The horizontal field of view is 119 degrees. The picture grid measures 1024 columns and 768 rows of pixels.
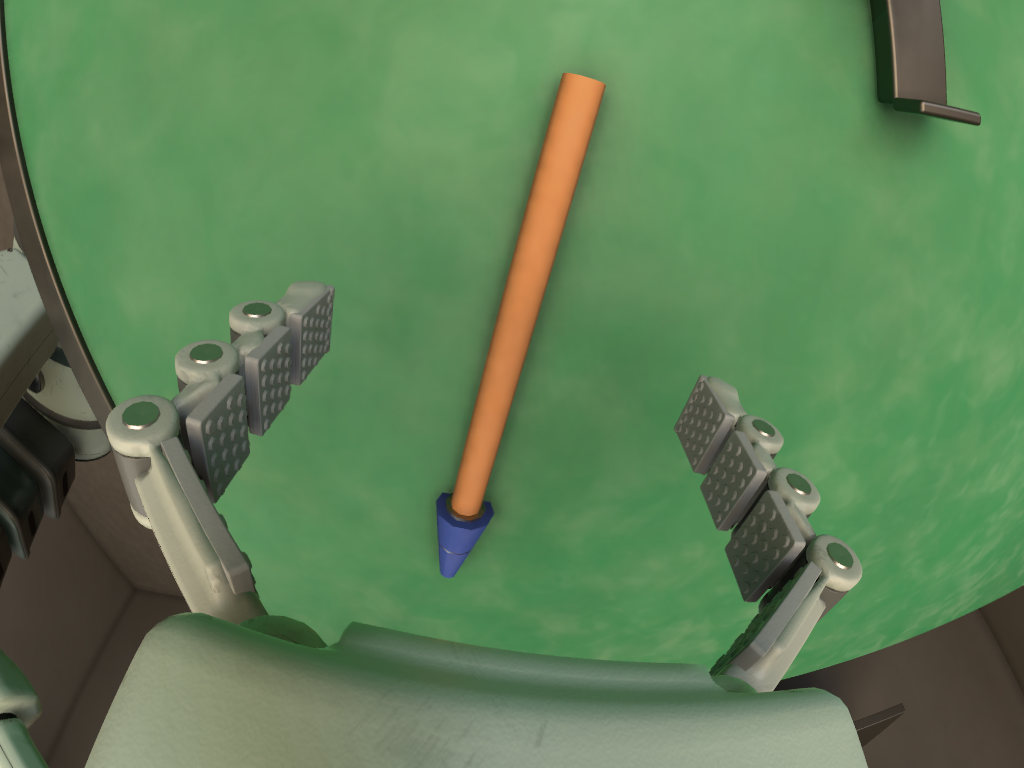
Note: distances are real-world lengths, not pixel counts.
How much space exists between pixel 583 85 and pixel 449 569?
25.5 centimetres

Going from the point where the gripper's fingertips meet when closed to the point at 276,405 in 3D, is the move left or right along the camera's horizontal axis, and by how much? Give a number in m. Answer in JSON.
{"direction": "left", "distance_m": 0.059}

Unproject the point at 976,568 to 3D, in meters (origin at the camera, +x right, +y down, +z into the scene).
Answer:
(0.481, 0.191, 0.320)

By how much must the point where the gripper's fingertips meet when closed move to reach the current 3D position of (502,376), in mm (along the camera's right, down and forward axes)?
(-5, 4, 56)

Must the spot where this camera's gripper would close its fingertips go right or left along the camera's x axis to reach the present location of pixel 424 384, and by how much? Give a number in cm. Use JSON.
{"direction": "left", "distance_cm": 4.2}

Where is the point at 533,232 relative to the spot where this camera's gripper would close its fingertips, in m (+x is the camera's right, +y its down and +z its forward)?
(0.007, -0.048, 0.025)

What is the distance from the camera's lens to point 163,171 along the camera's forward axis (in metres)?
0.17

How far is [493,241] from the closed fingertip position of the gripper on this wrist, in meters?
0.07

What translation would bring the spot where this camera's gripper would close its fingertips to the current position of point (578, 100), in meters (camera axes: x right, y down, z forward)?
(0.022, -0.090, -0.001)

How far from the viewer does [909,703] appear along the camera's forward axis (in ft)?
3.13

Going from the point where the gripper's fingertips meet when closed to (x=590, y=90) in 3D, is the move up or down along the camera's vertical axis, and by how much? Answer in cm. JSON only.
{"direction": "up", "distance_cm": 9.3}

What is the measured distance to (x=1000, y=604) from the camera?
98.7cm

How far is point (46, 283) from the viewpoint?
19.4cm

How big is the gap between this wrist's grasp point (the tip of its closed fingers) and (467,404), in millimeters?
87

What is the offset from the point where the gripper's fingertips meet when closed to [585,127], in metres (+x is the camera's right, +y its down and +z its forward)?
(0.024, -0.082, 0.005)

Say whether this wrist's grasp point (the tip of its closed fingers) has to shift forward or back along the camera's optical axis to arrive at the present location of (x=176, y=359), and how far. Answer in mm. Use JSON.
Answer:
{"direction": "back", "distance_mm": 62}

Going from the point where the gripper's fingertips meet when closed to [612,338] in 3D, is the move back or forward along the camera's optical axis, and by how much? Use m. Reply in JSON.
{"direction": "forward", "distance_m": 0.062}

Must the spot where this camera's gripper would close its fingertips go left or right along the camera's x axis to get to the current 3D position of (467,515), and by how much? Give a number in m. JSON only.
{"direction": "left", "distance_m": 0.024}
